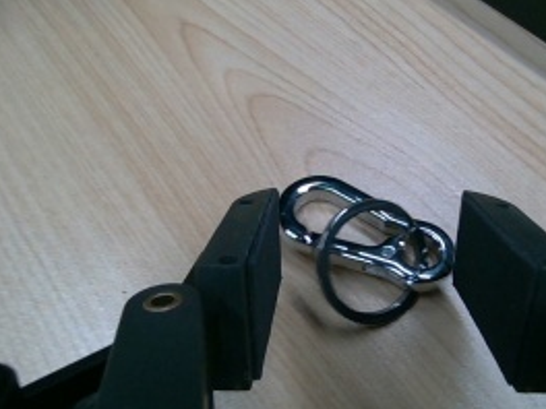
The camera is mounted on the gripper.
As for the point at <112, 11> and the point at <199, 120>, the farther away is the point at <112, 11>.
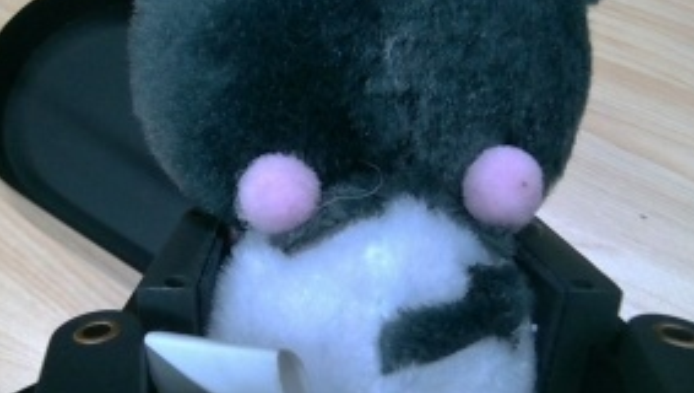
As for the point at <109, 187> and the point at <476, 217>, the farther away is the point at <109, 187>.
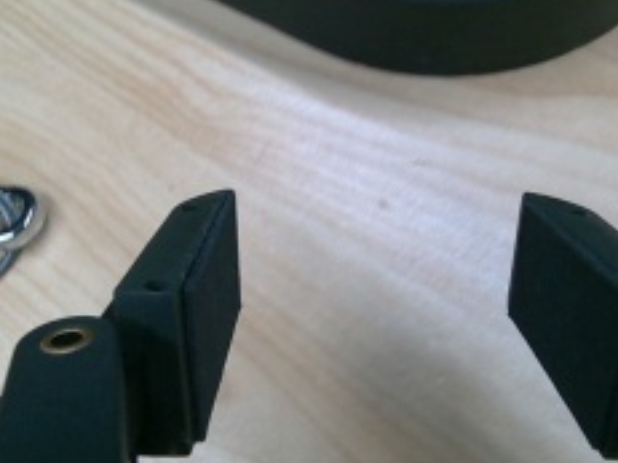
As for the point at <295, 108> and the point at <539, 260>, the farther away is the point at <295, 108>.
